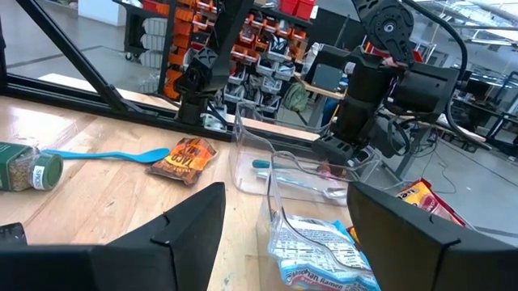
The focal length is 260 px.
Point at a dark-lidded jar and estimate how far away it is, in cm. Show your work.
Pixel: (31, 168)
Edge pixels: (31, 146), (31, 187)
Apparent size = 187 − 146 = 41 px
True size ≈ 5.1 cm
Distance from the camera = focal length × true size / apparent size = 260 × 5.1 / 41 = 32.3 cm
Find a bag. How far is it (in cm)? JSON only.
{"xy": [295, 97], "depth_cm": 359.6}
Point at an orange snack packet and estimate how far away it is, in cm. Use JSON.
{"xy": [182, 166], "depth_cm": 42.9}
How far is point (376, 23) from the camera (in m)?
0.34
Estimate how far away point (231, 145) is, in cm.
55.6
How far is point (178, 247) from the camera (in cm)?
6.2
